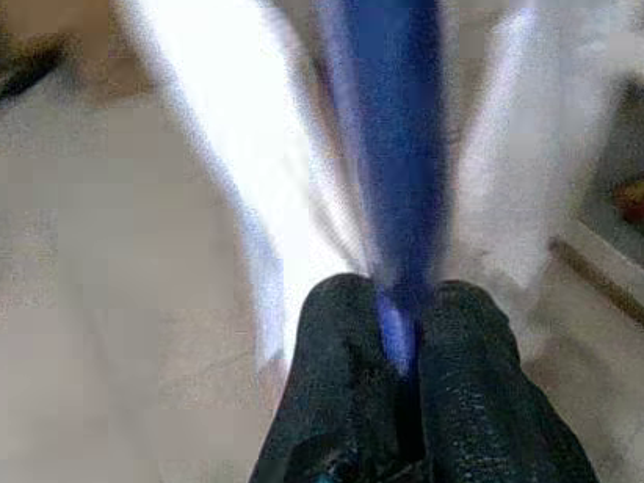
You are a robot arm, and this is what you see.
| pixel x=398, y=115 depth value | 7.2 centimetres |
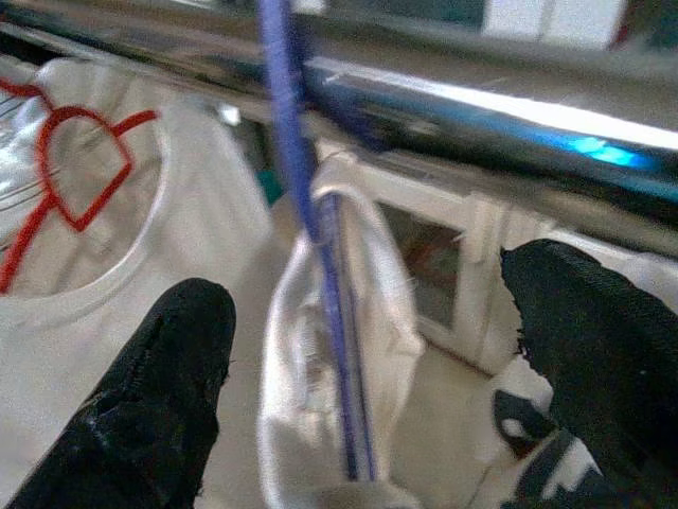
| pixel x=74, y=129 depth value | 26.7 centimetres |
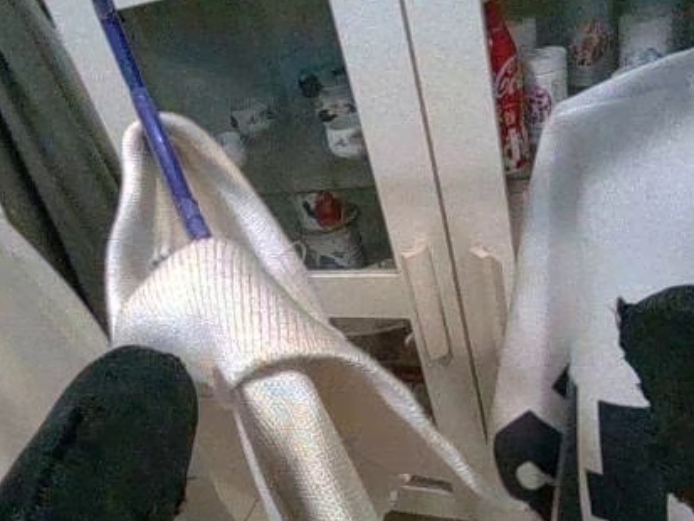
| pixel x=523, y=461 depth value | 40.8 centimetres |
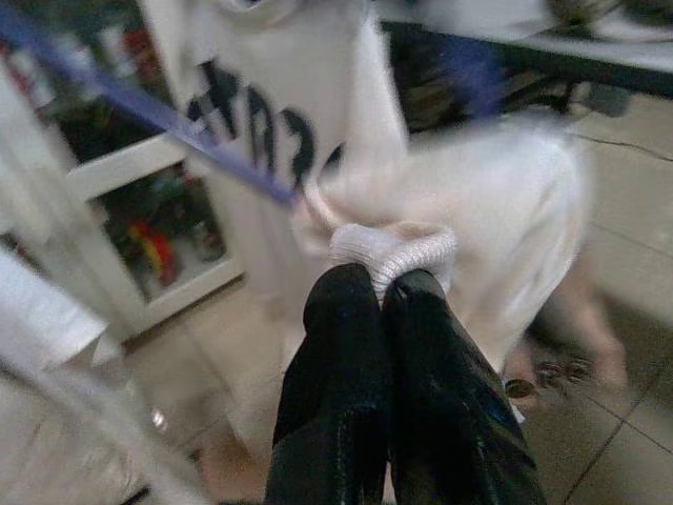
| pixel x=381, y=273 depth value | 8.2 centimetres |
